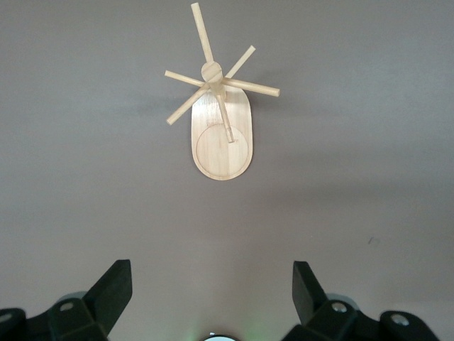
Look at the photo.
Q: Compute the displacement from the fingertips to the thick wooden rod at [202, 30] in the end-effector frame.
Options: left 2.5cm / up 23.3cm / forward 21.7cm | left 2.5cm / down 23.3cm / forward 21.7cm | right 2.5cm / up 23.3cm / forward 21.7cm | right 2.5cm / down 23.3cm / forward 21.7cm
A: left 2.5cm / up 23.3cm / forward 21.7cm
